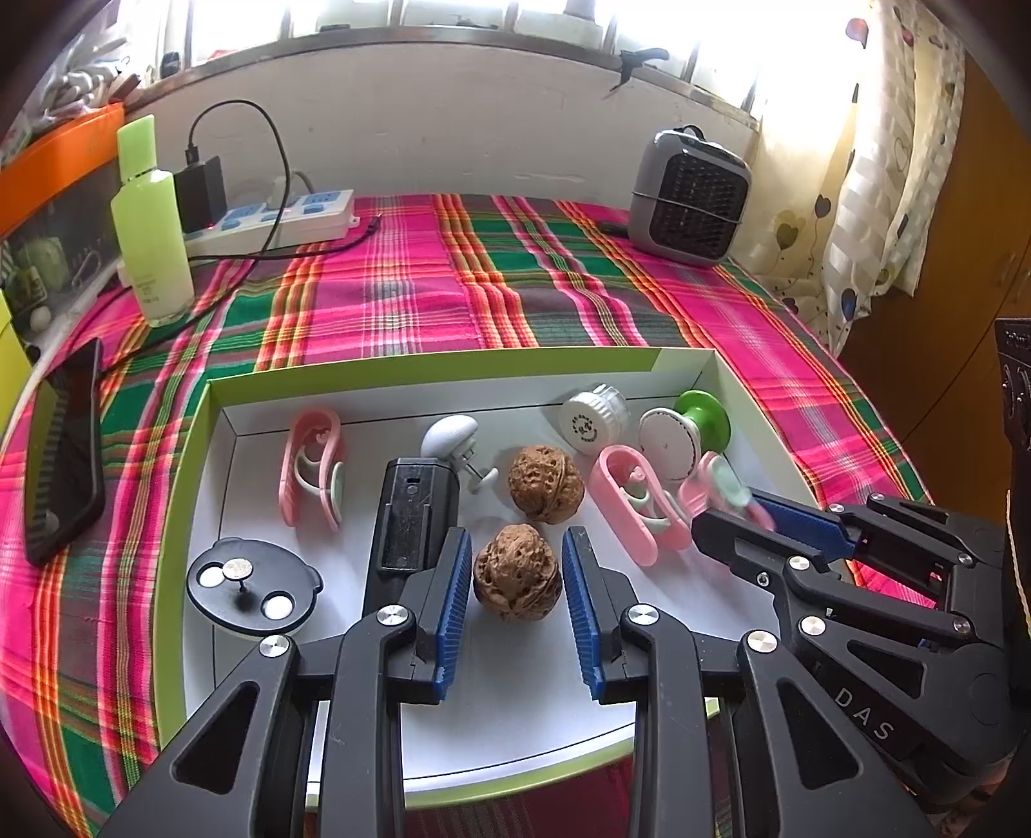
To grasp the wrinkled brown walnut at pixel (517, 580), the gripper must open about 3 cm.
